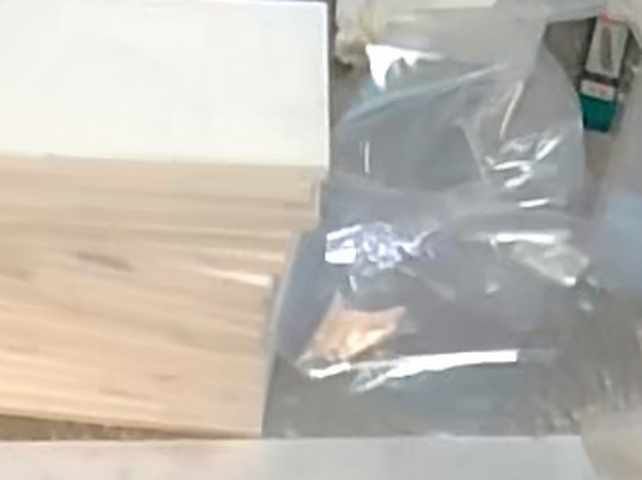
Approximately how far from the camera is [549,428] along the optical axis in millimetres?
534

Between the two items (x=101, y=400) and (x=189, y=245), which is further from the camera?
(x=101, y=400)

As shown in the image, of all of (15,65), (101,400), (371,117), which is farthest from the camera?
(371,117)

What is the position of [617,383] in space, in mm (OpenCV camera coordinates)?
(141, 68, 549)

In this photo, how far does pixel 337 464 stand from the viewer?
505mm

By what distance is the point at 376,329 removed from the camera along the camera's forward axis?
540 mm

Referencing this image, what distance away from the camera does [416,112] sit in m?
0.584

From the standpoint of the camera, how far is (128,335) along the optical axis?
466 mm

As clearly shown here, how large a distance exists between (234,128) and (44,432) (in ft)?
0.711

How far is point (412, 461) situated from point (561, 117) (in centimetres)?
22.5

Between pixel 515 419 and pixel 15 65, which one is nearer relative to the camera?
pixel 15 65

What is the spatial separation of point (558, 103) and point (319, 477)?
0.840 ft

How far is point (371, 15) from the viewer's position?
623 mm

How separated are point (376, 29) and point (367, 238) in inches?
5.04

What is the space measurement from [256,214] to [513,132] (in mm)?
267

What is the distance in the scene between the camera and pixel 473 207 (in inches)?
23.12

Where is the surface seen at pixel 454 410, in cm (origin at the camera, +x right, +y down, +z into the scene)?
(6.1, 7.8, 53.3)

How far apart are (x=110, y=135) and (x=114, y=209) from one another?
0.101ft

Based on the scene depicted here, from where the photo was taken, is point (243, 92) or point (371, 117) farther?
point (371, 117)

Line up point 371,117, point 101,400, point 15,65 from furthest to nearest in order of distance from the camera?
point 371,117 → point 101,400 → point 15,65

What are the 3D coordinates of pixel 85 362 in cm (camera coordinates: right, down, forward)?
(-10.0, 5.2, 48.7)

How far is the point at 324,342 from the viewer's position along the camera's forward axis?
1.758 feet

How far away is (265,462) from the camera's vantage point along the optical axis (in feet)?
1.652
